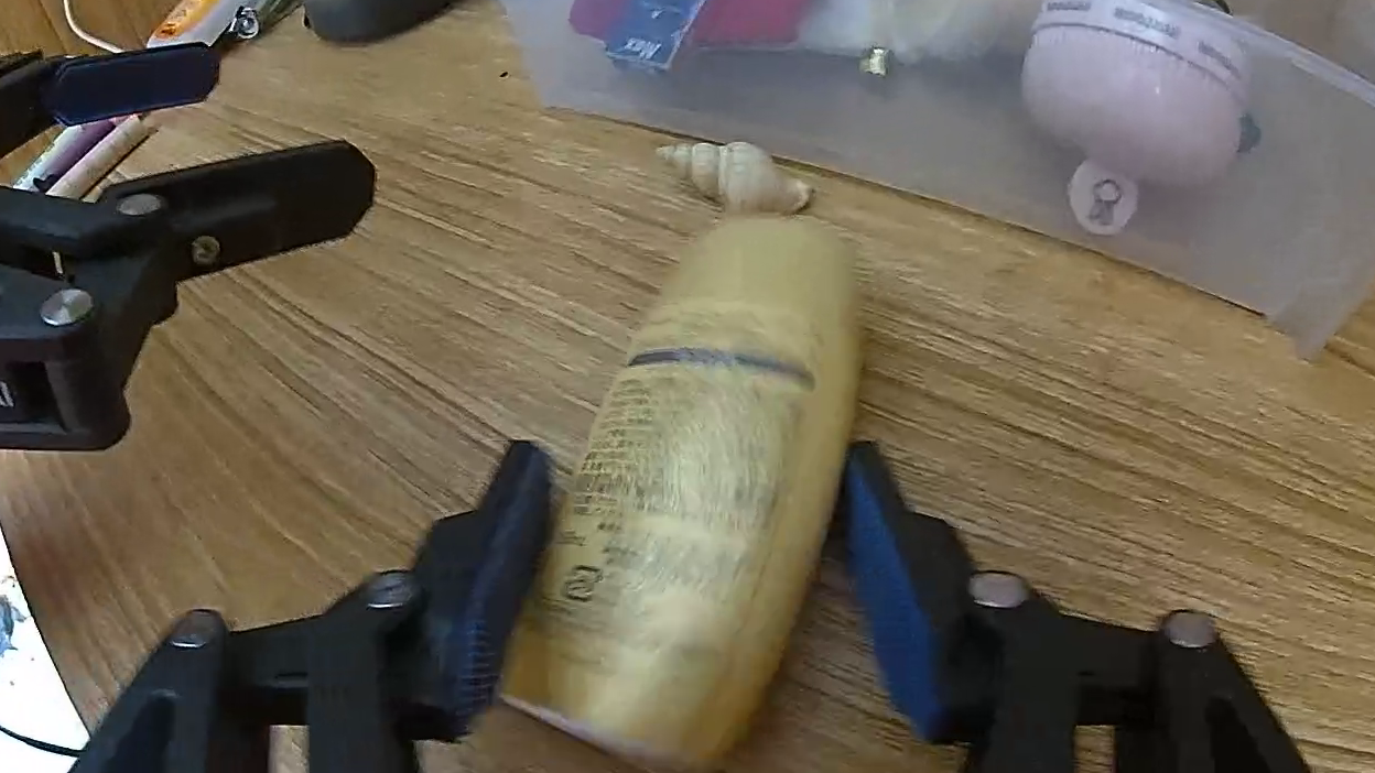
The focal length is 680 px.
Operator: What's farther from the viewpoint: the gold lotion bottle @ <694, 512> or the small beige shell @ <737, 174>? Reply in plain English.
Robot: Looks like the small beige shell.
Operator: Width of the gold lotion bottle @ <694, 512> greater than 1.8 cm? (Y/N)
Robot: Y
